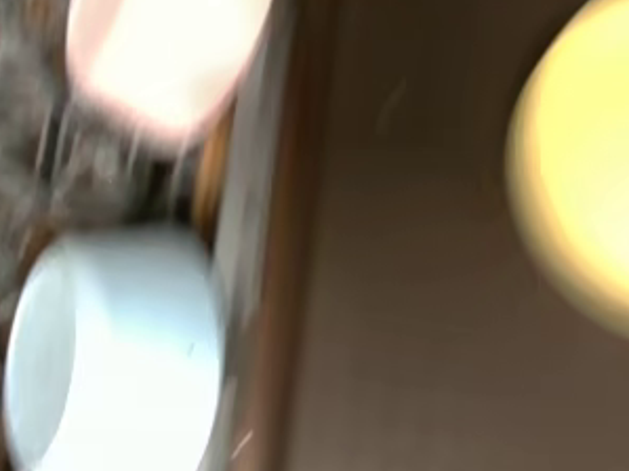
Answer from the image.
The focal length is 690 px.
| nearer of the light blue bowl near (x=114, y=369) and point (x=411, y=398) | the light blue bowl near (x=114, y=369) |
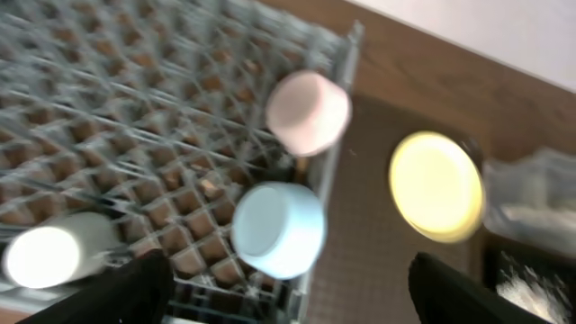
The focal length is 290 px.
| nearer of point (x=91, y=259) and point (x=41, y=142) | point (x=91, y=259) |
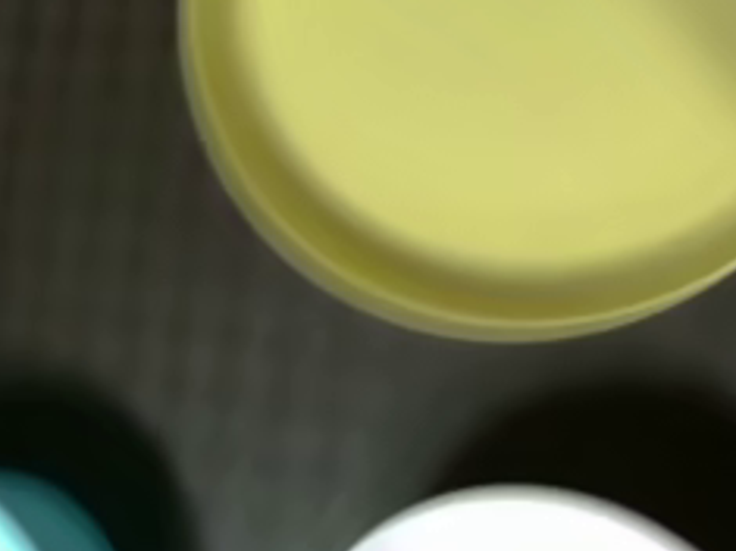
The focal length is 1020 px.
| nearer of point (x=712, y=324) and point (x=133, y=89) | point (x=712, y=324) |
